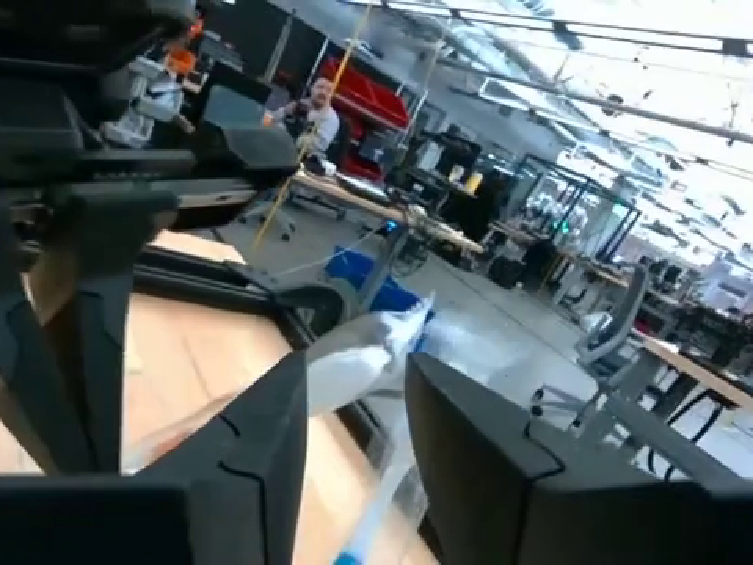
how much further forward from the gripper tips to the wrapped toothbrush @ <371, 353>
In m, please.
0.027 meters in the pointing direction.

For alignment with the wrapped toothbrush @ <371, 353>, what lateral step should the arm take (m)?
For the wrapped toothbrush @ <371, 353>: 0.007 meters to the right.

